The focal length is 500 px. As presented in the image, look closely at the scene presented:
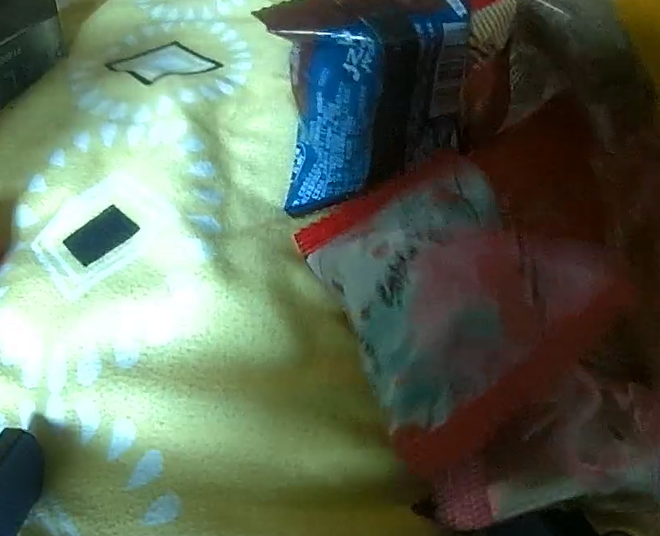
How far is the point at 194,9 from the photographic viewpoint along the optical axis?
0.228 m

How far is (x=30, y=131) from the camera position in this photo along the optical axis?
155mm

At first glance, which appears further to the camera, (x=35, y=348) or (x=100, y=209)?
(x=100, y=209)

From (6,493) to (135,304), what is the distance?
55mm

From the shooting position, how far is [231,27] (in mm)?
215

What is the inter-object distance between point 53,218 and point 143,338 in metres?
0.055

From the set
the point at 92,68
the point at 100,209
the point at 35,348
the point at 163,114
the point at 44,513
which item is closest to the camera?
the point at 44,513

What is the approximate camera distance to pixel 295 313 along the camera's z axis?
114mm

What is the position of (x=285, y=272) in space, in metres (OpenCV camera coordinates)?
(-0.011, 0.001, 0.122)

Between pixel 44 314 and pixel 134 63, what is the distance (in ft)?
0.411

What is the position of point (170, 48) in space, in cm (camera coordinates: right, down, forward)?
(-6.7, -9.9, 19.9)

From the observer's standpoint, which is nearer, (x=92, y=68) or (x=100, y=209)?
(x=100, y=209)

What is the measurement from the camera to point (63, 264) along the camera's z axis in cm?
12.1

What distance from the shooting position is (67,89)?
0.173 meters

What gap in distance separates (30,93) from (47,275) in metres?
0.106

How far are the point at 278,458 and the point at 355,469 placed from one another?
16mm

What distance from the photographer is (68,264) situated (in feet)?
0.396

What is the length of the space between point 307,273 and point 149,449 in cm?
5.6

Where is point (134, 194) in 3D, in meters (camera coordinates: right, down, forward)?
(-0.056, -0.022, 0.137)

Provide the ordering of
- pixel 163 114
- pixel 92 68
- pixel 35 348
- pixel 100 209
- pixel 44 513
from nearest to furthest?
pixel 44 513 → pixel 35 348 → pixel 100 209 → pixel 163 114 → pixel 92 68

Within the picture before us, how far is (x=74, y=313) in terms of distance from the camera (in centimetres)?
11.1

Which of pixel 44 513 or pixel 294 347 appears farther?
pixel 294 347

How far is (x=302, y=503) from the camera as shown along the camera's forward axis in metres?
0.088
